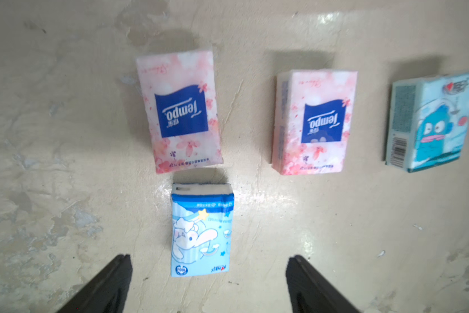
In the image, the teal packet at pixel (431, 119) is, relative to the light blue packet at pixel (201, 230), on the right.
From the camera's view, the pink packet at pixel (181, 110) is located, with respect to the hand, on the left.
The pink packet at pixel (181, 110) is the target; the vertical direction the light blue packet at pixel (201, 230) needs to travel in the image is up.
